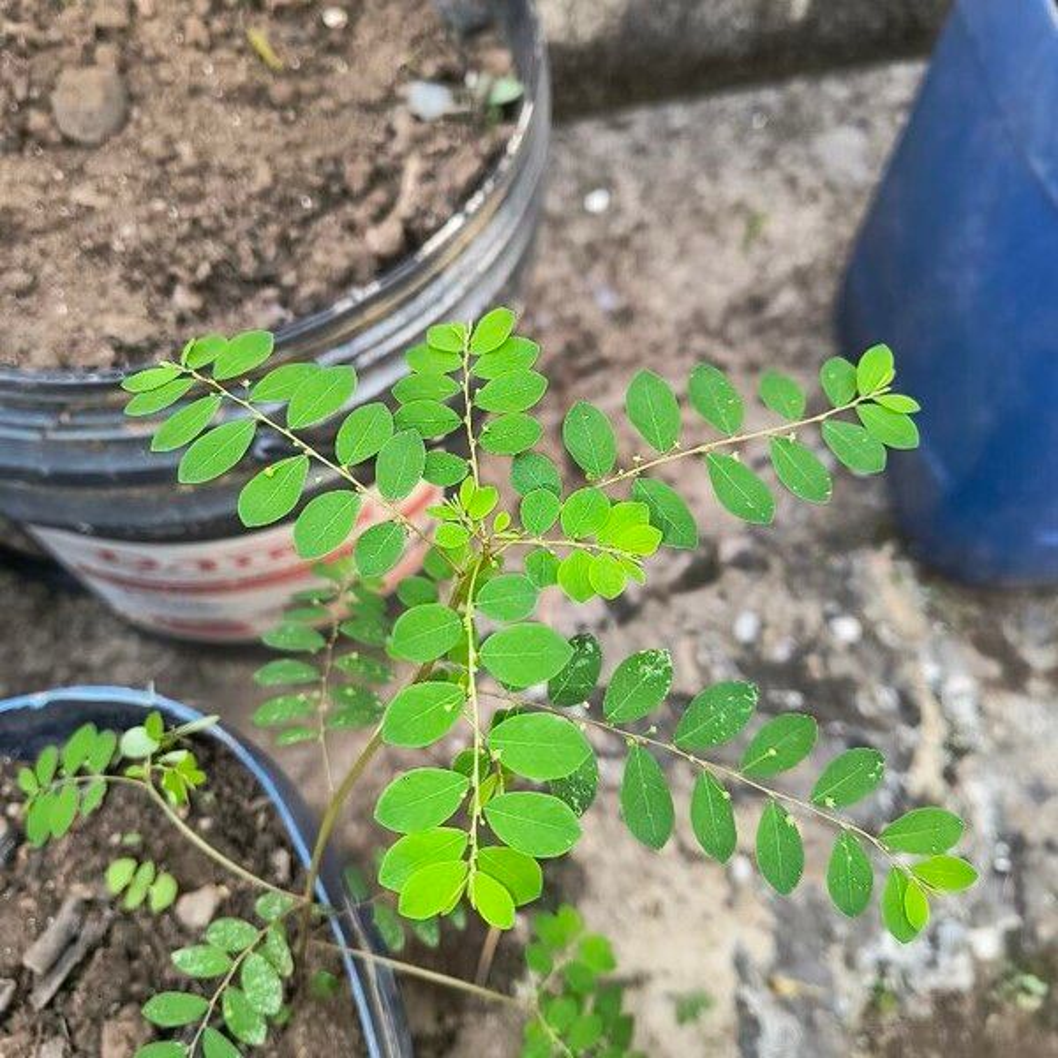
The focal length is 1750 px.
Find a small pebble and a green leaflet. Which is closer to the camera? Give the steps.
Small pebble: pixel (89, 103), depth ≈ 46.4 cm
Green leaflet: pixel (646, 799), depth ≈ 34.8 cm
Comparison: 34.8 < 46.4
Closer: green leaflet
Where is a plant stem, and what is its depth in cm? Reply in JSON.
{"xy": [711, 769], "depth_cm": 36.0}
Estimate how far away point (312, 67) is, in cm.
48.8
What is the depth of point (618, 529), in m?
0.340
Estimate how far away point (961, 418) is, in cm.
55.5
